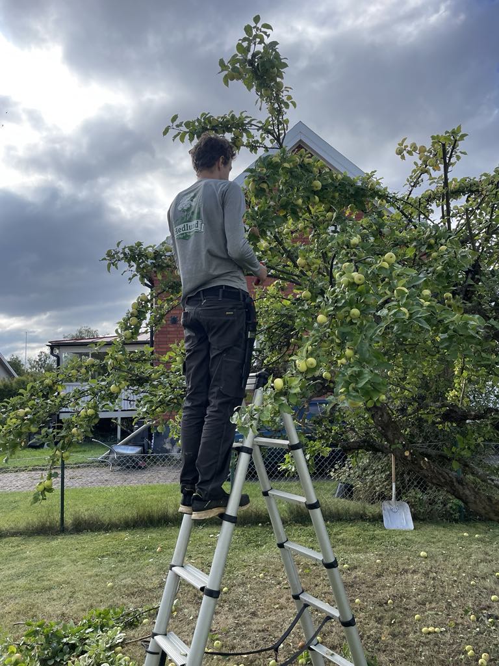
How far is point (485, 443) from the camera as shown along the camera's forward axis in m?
6.61

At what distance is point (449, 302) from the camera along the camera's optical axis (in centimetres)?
270

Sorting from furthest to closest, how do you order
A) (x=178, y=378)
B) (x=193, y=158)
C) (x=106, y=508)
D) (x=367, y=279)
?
(x=106, y=508) → (x=178, y=378) → (x=193, y=158) → (x=367, y=279)

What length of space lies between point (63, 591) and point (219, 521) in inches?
111

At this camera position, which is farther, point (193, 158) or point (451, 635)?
point (451, 635)

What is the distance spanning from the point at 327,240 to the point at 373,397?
4.04 feet

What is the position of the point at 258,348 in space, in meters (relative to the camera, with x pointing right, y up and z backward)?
(0.06, -0.11, -3.44)

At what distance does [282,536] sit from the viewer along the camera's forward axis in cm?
297

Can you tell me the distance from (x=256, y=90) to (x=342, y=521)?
19.4 feet

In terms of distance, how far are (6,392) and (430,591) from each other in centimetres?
2213

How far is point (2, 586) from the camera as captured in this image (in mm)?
5047

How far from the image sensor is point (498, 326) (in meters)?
2.56

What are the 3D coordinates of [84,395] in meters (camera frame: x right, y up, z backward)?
(-1.05, -0.40, -3.22)

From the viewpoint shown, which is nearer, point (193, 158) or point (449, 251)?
point (449, 251)

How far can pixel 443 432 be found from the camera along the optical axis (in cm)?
468

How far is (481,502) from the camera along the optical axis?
3.32m

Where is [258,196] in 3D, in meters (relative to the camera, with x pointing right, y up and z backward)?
(0.05, 0.75, -2.78)

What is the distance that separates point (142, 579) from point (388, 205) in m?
4.25

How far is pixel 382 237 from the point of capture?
304cm

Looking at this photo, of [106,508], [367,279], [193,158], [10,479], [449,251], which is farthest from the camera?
[10,479]

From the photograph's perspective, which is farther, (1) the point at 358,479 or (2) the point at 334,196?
(1) the point at 358,479

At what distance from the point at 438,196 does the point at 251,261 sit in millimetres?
2370

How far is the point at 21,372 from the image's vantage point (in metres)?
44.5
